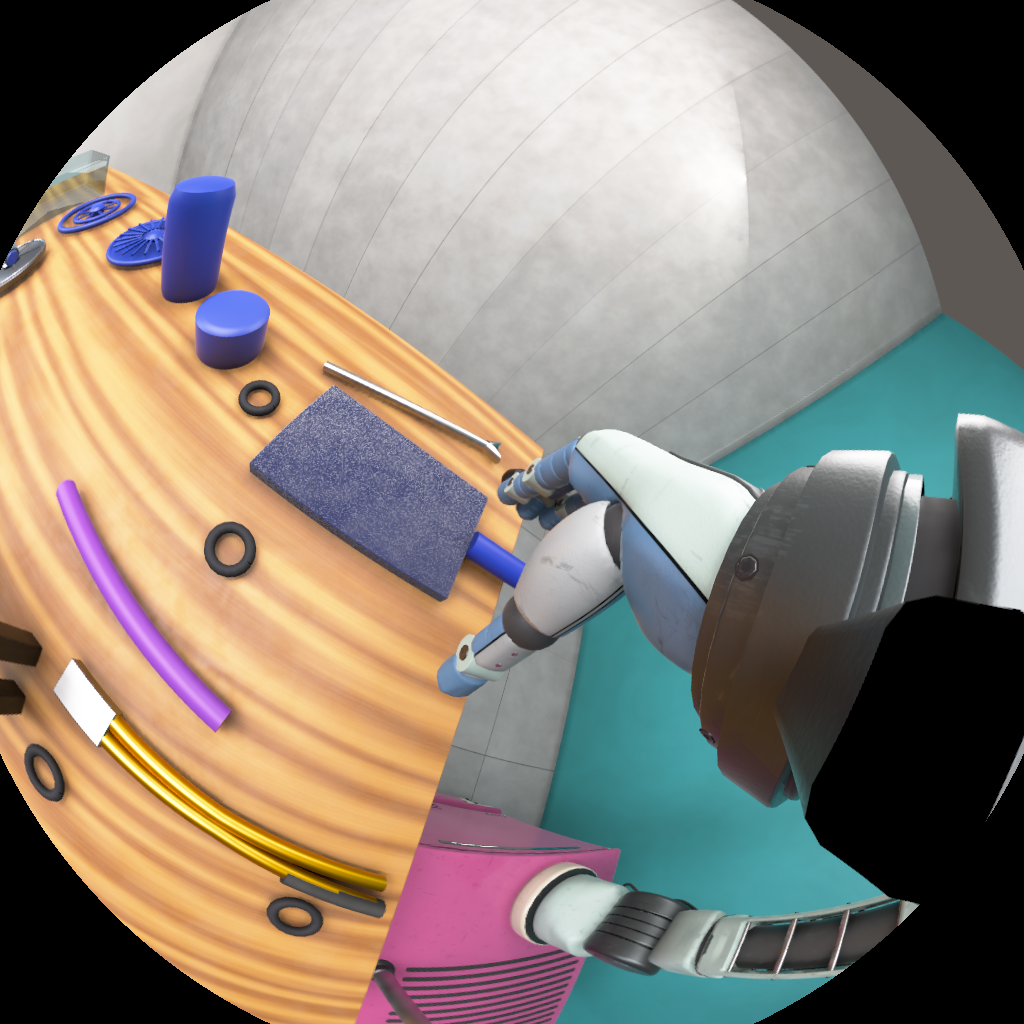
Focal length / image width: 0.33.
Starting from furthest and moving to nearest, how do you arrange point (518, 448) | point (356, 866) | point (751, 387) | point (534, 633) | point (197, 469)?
point (751, 387)
point (518, 448)
point (197, 469)
point (356, 866)
point (534, 633)

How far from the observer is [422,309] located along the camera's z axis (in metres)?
1.26

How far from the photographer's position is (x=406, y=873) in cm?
19.1

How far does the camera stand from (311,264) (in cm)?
113.6

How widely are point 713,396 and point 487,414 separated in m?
1.16

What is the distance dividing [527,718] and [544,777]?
27.9 cm

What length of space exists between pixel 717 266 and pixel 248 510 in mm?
1446

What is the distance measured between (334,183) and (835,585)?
1806mm

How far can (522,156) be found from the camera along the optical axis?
0.72 metres

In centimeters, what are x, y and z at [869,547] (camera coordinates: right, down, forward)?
(3.9, 0.4, 2.2)

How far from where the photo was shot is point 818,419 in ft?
3.24

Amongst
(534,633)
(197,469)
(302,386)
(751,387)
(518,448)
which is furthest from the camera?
(751,387)

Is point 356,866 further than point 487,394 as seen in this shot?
No

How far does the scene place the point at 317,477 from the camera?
319mm

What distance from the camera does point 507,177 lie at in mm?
791

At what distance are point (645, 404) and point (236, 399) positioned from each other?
143.0cm

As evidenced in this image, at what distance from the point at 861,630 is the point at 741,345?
149.7cm

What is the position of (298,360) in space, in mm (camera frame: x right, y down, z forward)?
(-293, -208, 373)

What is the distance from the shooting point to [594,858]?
41.7cm

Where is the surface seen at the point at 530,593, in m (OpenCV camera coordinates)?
(0.005, 0.021, 0.086)

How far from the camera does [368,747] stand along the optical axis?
24.9cm

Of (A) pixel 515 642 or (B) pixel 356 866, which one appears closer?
(A) pixel 515 642

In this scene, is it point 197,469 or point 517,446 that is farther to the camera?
point 517,446
